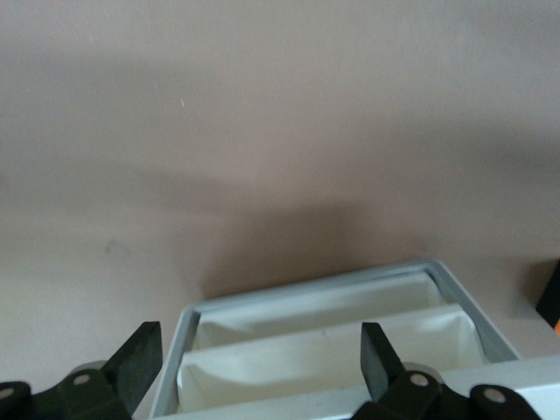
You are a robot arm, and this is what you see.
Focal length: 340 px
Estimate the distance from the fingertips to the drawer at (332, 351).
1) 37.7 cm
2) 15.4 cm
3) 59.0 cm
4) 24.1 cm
2
